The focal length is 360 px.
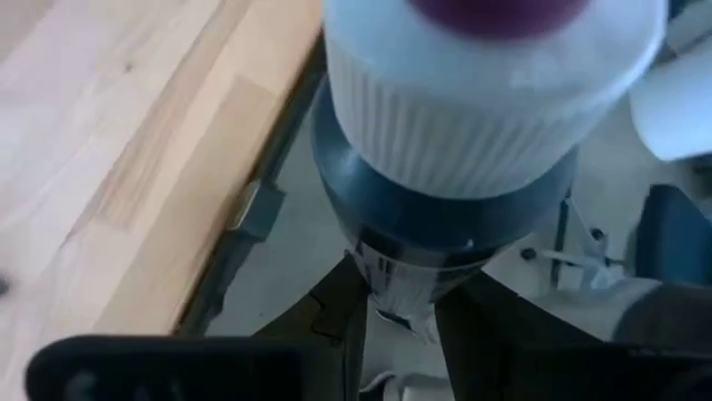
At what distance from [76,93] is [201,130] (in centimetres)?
9.7

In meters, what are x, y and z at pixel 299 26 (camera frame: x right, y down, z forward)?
(-0.067, -0.199, 0.400)

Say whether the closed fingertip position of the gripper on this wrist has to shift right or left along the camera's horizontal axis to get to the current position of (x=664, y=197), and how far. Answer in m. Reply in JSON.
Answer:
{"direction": "right", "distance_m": 1.213}

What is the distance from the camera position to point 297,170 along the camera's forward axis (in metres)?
0.37

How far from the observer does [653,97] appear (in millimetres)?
2330

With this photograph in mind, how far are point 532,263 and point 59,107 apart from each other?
191.1cm

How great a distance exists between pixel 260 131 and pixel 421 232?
33.8 cm

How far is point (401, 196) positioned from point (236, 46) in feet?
1.22

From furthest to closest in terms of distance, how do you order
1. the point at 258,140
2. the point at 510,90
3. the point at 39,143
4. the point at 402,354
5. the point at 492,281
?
the point at 402,354, the point at 258,140, the point at 39,143, the point at 492,281, the point at 510,90

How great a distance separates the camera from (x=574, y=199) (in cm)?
200.0

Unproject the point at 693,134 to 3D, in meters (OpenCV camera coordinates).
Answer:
(2.087, -0.436, 2.228)

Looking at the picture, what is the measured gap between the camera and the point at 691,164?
2854 millimetres

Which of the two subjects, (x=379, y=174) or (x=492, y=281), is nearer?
(x=379, y=174)

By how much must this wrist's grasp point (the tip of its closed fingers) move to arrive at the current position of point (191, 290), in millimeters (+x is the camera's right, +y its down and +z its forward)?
(-155, 55, 201)

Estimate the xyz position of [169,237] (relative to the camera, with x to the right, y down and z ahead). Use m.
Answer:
(-0.162, 0.029, 0.307)

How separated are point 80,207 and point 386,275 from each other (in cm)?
30.6

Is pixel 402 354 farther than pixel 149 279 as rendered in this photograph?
Yes

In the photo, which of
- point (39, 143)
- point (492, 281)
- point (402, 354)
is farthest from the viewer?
point (402, 354)

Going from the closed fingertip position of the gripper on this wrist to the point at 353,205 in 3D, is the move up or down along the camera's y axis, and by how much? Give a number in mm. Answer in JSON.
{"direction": "up", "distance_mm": 19}

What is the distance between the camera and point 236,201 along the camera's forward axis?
0.34 m

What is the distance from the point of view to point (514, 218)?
49mm

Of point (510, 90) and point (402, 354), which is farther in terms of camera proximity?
point (402, 354)

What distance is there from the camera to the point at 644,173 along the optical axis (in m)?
2.47

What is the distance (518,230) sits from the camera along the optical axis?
50 millimetres

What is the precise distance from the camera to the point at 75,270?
0.27 metres

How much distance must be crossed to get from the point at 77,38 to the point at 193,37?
3.55 inches

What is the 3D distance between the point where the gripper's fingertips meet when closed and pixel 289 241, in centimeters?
25.3
